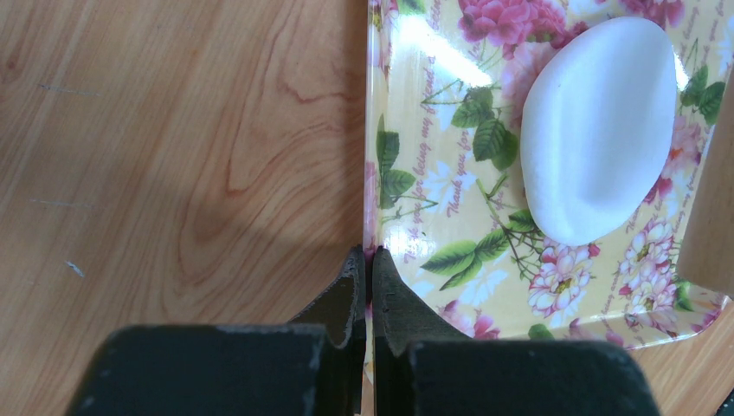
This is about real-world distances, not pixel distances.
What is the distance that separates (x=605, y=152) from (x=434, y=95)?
0.263 ft

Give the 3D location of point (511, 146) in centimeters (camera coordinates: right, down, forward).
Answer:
(5.7, -2.7, 15.4)

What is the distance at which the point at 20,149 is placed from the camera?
4.36 inches

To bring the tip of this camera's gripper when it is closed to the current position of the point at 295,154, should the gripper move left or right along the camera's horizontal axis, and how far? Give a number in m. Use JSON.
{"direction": "left", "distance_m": 0.027}

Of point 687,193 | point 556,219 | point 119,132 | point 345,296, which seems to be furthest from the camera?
point 687,193

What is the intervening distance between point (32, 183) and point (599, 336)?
253 millimetres

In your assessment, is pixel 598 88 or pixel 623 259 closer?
pixel 598 88

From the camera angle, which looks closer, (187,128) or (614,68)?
(187,128)

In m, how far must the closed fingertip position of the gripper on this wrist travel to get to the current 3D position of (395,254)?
0.012

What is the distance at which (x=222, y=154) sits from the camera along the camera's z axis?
0.127 m

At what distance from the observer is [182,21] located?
112 millimetres

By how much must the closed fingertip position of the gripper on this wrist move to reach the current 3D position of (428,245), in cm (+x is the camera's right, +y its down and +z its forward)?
(2.4, -0.3, 0.9)

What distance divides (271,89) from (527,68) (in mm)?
98

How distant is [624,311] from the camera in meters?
0.208

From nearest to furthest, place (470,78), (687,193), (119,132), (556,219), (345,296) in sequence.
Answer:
(345,296) → (119,132) → (470,78) → (556,219) → (687,193)

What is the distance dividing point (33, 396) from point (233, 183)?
10.6cm

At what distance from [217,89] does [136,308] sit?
0.274ft

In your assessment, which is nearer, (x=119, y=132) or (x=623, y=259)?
(x=119, y=132)

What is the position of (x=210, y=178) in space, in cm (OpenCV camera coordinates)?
(-5.6, -1.1, 12.8)

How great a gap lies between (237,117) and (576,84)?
12.7 cm

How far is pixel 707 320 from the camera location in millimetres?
217

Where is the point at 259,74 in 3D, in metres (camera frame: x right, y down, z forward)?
(-0.038, -0.045, 0.123)

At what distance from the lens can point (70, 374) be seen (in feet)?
0.442

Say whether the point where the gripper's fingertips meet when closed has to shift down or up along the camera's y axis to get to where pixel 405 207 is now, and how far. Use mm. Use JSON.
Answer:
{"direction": "up", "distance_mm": 19}

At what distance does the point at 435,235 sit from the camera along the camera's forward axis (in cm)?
15.7

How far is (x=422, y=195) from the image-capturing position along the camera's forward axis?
0.491 ft

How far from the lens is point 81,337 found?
0.433ft
